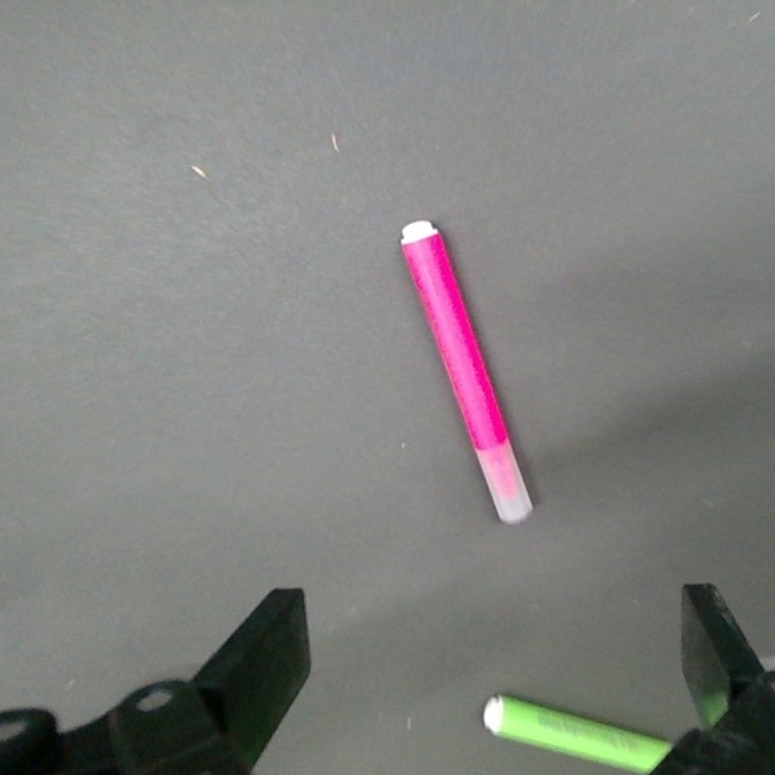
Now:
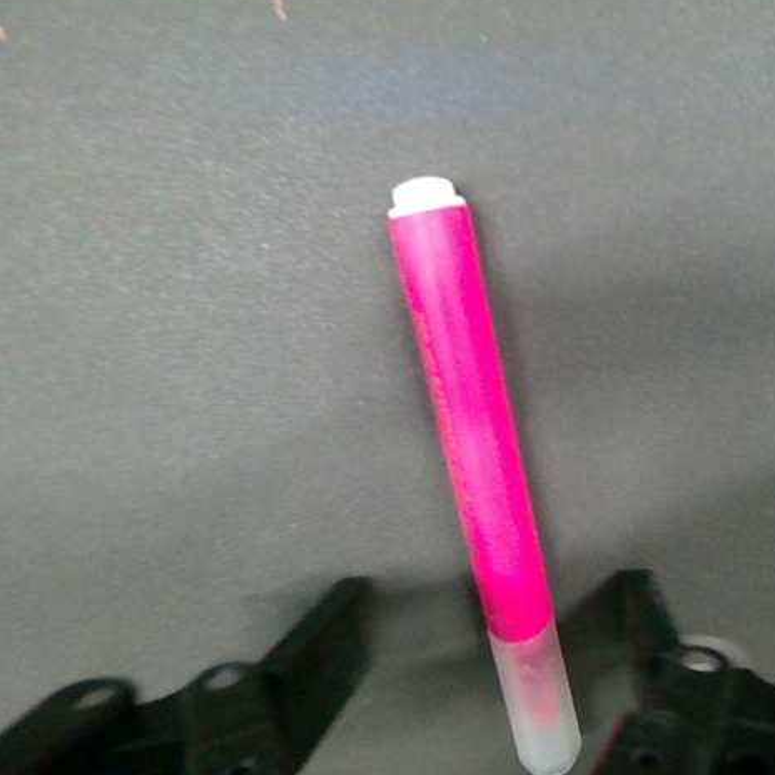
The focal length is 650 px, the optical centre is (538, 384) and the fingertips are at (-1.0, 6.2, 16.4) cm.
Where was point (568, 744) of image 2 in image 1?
[524, 506]
